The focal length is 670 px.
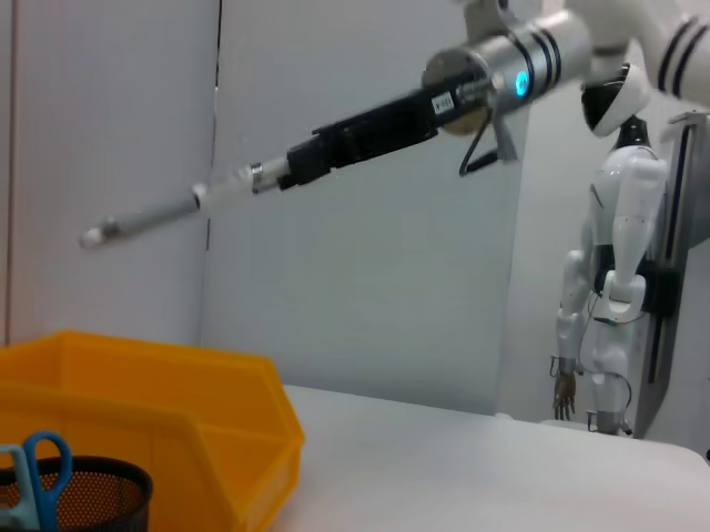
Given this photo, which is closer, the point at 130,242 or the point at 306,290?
the point at 130,242

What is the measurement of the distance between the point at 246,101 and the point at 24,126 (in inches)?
15.38

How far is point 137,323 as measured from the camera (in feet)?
2.398

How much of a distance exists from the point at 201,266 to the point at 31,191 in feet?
1.214

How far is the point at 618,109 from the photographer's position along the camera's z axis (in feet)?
6.493

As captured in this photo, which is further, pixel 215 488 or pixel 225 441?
pixel 225 441

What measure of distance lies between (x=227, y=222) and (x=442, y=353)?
32.8 cm

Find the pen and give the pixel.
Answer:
(145, 220)

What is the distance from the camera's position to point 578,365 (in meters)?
2.330

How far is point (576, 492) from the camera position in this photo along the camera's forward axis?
62.2cm

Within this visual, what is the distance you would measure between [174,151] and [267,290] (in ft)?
0.734

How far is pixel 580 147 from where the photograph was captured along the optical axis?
253.0 cm

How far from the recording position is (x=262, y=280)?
0.896 meters

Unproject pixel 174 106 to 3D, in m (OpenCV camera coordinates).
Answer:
(-0.193, -0.181, 0.760)

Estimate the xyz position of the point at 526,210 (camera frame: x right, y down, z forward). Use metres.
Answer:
(0.690, -0.226, 2.614)

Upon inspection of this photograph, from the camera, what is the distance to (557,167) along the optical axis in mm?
2563

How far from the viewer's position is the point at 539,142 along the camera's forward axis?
2.573 m

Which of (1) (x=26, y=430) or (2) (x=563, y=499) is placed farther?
(2) (x=563, y=499)
